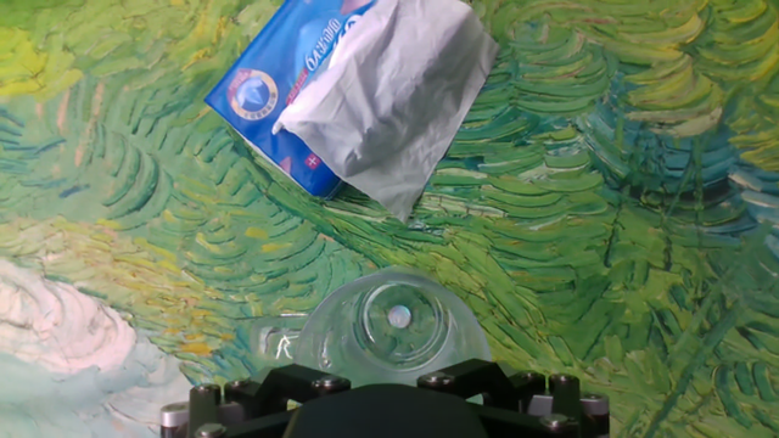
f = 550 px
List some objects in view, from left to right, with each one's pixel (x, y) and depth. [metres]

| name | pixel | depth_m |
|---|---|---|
| blue tissue pack | [297, 44] | 0.336 |
| clear glass mug | [396, 325] | 0.377 |

